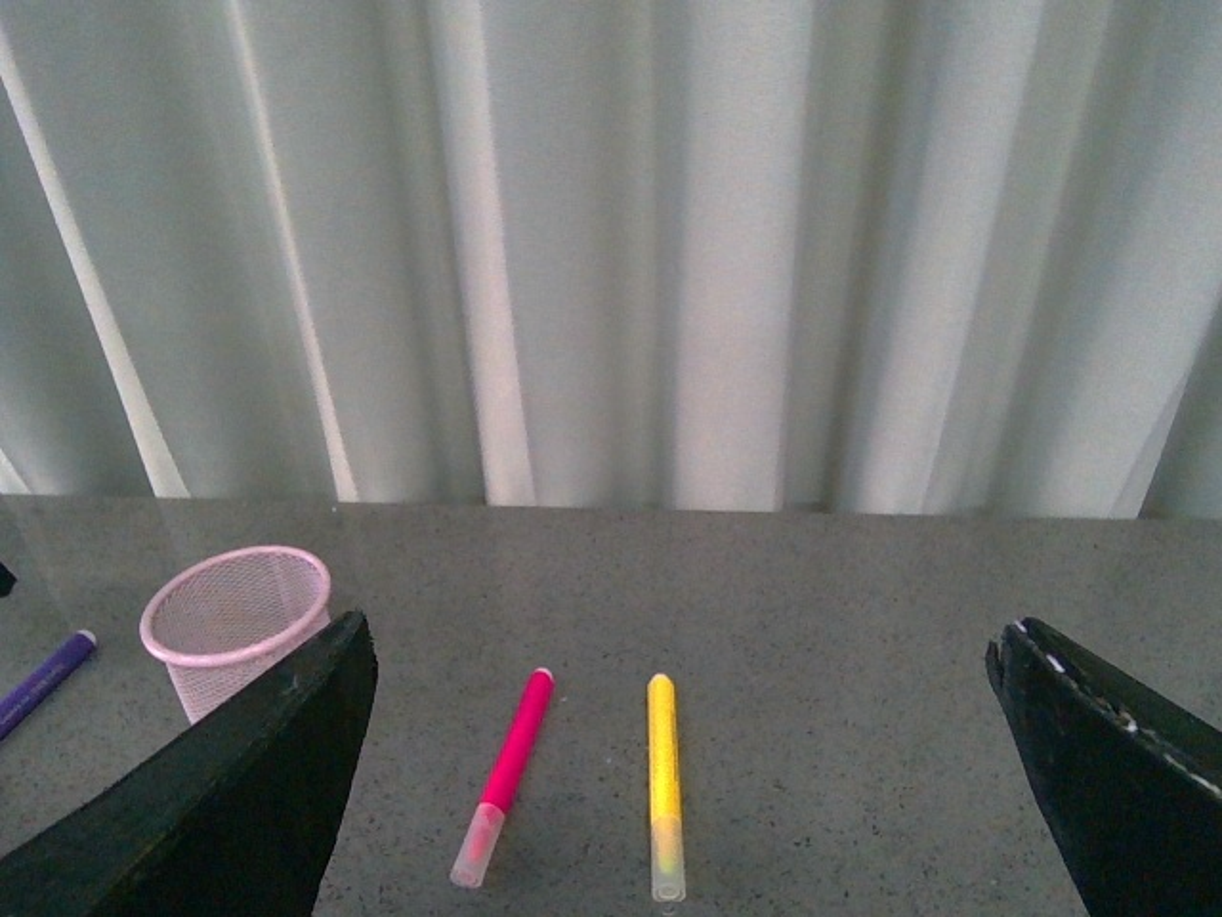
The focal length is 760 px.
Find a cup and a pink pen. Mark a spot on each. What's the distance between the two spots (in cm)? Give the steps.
Cup: pixel (233, 621), depth ~ 44.5 cm
Pink pen: pixel (506, 776), depth ~ 39.9 cm
Offset across the image ~ 18.2 cm
Depth offset = 44.5 - 39.9 = 4.6 cm
Total distance = sqrt(offset across the image**2 + depth offset**2) = sqrt(18.2**2 + 4.6**2) = 18.8 cm
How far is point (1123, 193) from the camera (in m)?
0.523
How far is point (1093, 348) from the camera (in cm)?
57.2
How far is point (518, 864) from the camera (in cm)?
36.6
